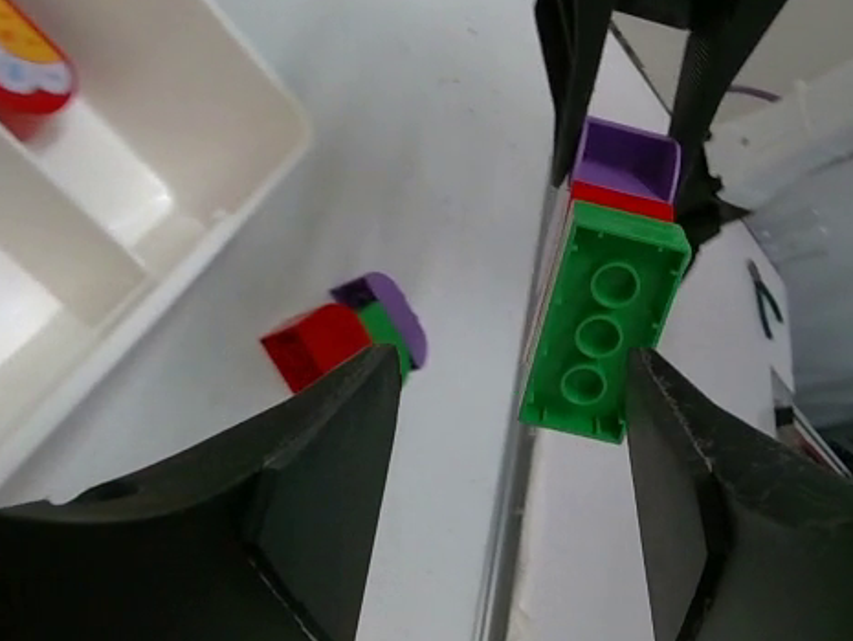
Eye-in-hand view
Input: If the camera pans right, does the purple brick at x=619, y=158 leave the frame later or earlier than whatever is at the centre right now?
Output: later
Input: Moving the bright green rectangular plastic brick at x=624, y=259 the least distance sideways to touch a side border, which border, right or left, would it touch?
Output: right
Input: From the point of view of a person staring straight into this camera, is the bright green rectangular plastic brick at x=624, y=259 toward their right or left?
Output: left
